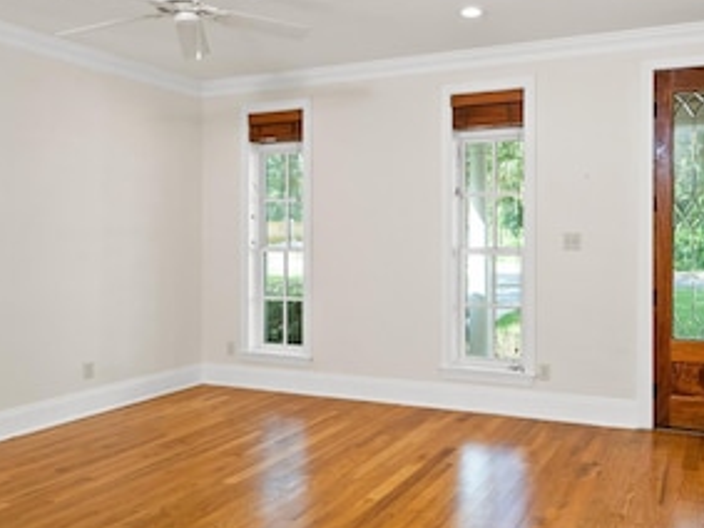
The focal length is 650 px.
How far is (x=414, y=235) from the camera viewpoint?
17.2 ft

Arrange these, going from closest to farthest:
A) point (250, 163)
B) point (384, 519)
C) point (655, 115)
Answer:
point (384, 519) < point (655, 115) < point (250, 163)

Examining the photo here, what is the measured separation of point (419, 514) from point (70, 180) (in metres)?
3.60

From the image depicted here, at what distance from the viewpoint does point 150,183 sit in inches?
230

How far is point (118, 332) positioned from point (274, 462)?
214cm

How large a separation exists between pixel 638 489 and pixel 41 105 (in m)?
4.69

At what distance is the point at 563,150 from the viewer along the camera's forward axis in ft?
15.0

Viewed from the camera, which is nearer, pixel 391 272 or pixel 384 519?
pixel 384 519

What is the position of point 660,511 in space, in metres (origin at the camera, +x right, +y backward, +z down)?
(1.54, -3.10, 1.22)

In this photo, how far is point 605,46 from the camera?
433 centimetres

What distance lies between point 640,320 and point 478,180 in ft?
5.43

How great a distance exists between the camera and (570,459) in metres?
3.88

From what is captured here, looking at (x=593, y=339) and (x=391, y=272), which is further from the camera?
(x=391, y=272)

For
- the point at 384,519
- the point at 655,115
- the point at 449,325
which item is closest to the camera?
the point at 384,519

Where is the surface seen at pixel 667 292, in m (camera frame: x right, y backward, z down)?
(2.21, -4.23, 0.20)

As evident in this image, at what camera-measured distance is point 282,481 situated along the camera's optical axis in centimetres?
379

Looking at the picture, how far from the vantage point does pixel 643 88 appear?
13.8ft

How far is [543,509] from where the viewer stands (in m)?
3.23

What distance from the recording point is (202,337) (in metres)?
6.37

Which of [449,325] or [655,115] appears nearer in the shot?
[655,115]

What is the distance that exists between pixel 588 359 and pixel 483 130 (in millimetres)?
1924

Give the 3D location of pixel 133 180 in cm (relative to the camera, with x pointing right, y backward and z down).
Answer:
(-174, -568, -72)

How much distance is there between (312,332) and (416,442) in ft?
5.55
